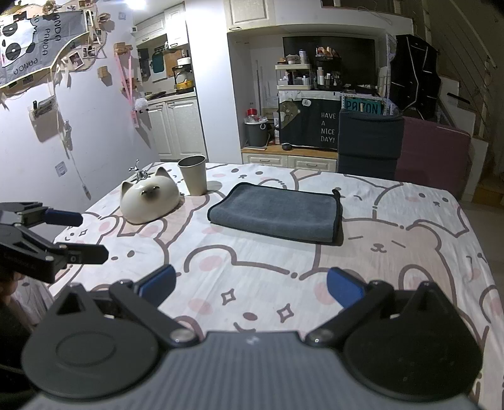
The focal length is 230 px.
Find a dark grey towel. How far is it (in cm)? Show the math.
Location: (296, 215)
Edge pixels: (212, 206), (340, 218)
Span in the image = sqrt((340 - 212)^2 + (218 - 206)^2) = 129 px
Actual span: about 30.7 cm
Depth = focal length * actual span / span in the image = 230 * 30.7 / 129 = 54.7 cm
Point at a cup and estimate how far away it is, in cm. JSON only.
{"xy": [193, 170], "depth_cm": 62.7}
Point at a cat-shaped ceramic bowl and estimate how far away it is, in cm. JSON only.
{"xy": [147, 200], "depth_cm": 57.0}
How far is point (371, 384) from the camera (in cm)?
3.6
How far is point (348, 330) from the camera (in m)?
0.059
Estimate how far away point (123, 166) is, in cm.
116.0
